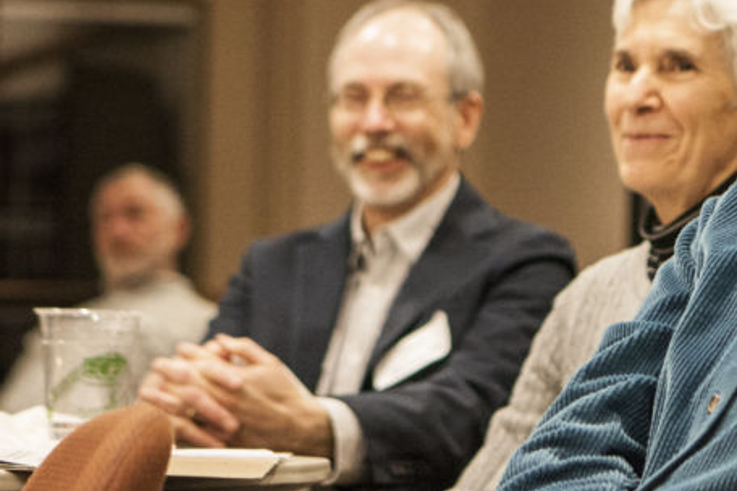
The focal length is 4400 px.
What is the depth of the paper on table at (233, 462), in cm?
396.7
